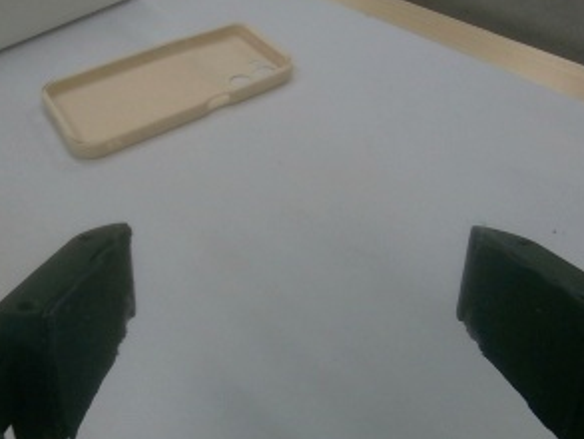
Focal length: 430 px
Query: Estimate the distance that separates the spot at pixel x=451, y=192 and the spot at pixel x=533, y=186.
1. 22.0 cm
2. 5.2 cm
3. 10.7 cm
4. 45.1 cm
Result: 2
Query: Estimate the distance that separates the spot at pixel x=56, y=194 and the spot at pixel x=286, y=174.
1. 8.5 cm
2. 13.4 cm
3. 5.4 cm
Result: 2
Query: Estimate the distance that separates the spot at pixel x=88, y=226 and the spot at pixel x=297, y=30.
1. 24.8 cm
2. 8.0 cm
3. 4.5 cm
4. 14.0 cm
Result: 1
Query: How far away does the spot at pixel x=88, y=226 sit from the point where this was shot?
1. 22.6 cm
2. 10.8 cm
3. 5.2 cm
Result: 1
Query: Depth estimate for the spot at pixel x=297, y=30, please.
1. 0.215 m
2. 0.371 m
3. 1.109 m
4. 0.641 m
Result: 2
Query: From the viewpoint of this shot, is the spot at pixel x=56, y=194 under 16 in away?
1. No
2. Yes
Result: 2
